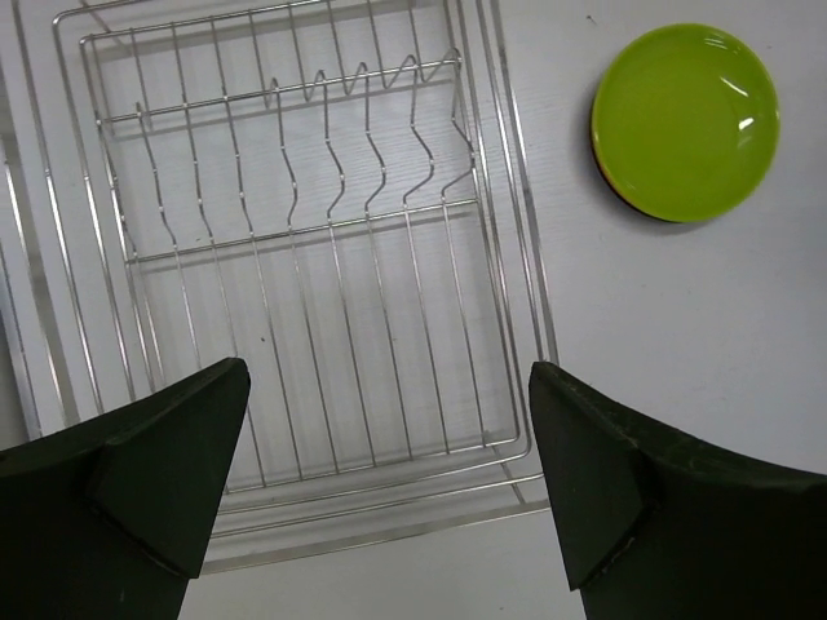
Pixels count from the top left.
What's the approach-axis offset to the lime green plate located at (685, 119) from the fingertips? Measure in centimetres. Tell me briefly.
30.0 cm ahead.

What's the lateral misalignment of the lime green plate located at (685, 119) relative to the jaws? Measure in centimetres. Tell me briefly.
Maybe 23.1 cm to the right.

